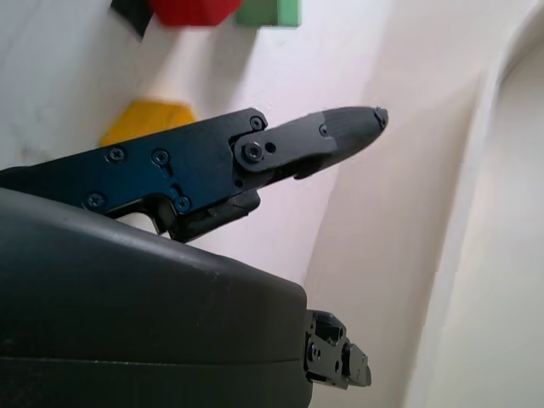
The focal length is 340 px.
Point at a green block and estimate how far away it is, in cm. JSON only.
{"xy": [256, 13], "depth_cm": 30.3}
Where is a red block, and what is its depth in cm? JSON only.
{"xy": [174, 13], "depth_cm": 23.0}
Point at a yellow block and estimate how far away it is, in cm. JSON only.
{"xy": [144, 118], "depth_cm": 23.4}
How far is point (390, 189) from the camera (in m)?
0.643
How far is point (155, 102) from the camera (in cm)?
23.9
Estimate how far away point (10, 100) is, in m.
0.175
